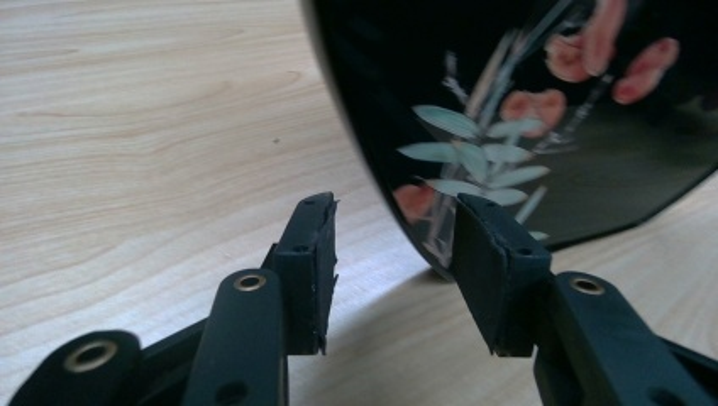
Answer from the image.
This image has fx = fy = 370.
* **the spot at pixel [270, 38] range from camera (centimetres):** 24.7
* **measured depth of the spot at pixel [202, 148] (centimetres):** 17.2
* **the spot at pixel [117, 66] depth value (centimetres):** 20.6
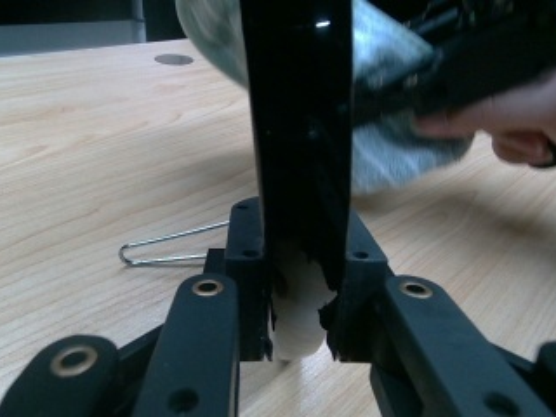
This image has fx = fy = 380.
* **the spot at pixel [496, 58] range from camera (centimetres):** 17.8
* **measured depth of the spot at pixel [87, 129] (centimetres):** 29.4
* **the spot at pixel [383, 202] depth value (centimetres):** 26.6
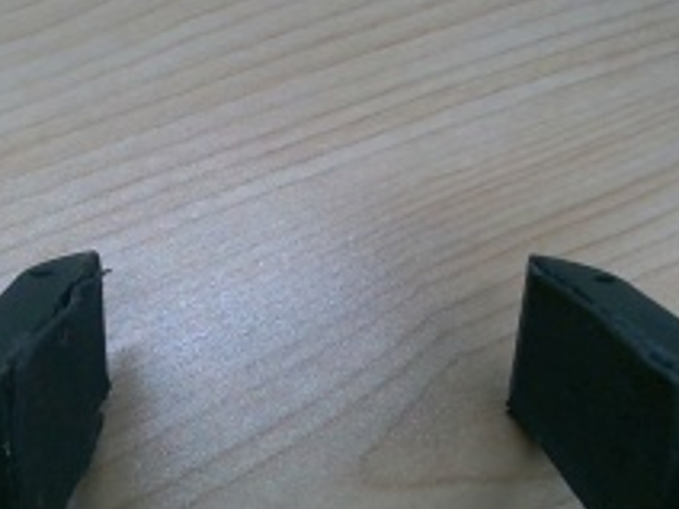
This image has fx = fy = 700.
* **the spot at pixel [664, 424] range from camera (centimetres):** 7.0
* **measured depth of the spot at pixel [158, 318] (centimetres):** 10.9
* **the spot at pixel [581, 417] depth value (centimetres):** 8.2
